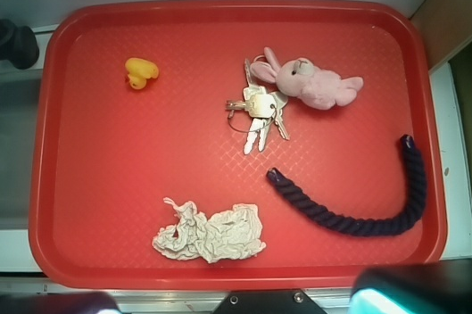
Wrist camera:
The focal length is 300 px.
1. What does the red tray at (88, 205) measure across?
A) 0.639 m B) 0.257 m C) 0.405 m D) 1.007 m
C
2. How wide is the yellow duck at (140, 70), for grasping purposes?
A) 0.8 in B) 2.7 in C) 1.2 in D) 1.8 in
C
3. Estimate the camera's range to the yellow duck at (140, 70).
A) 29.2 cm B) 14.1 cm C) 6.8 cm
A
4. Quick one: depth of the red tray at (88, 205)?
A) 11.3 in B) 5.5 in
A
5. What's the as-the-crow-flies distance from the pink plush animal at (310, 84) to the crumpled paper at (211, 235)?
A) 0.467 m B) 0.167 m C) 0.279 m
B
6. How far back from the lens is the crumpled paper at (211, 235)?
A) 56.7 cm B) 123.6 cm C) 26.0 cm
C
